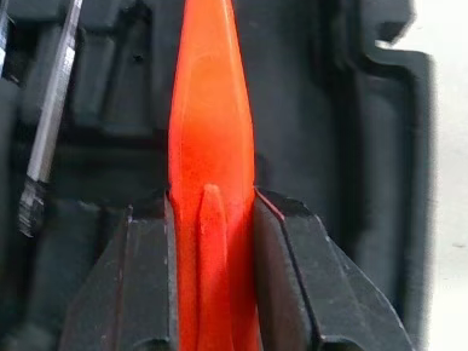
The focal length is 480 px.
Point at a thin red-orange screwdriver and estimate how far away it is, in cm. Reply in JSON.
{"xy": [208, 104], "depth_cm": 9.2}
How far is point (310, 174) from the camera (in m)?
0.130
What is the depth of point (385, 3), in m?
0.124
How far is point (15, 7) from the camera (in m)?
0.141
